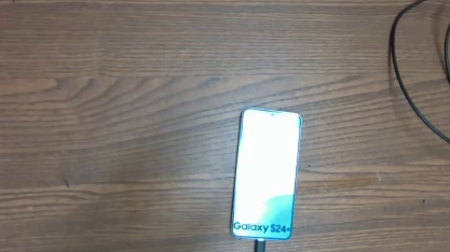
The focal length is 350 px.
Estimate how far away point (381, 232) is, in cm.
46.7
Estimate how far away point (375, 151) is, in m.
0.469
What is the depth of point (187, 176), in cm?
42.2
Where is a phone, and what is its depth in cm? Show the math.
Position in the image: (270, 127)
Endpoints: (260, 238), (271, 111)
Size in the image = sqrt((271 - 260)**2 + (238 - 111)**2) = 127 px
Physical size ~ 15.7 cm
Distance = focal length * physical size / size in the image = 350 * 15.7 / 127 = 43.3 cm
